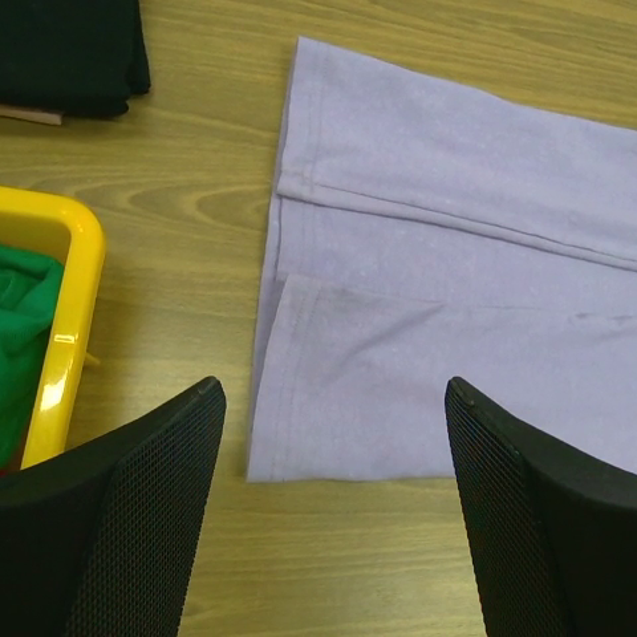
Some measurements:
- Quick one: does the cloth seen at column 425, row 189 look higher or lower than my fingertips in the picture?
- higher
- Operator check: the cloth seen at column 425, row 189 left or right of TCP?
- right
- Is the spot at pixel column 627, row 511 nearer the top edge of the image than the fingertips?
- no
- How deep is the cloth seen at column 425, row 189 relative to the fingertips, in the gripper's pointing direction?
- approximately 19.8 centimetres
